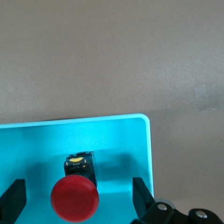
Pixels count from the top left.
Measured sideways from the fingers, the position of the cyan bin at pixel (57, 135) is 3 centimeters to the left.
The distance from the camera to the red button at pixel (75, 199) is 14 centimeters.
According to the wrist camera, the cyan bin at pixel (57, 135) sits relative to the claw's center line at 3 centimeters up.
